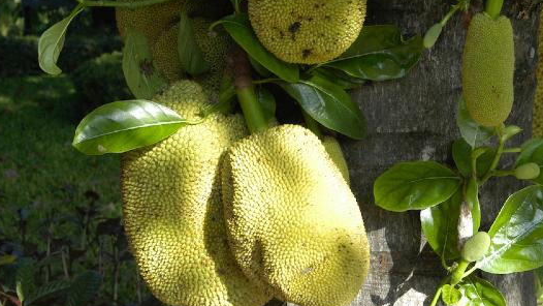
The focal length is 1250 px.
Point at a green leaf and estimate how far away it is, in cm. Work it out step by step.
Pixel: (125, 126)
Edges: (73, 136), (182, 117)
Apparent size = √((182 − 73)² + (136 − 117)²) = 111 px
Physical size ≈ 15.7 cm
Distance = focal length × physical size / apparent size = 1250 × 15.7 / 111 = 176.8 cm
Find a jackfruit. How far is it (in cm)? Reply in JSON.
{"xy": [186, 213], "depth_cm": 179.0}
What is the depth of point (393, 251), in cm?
193.6
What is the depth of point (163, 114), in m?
1.80
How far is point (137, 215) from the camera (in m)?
1.81
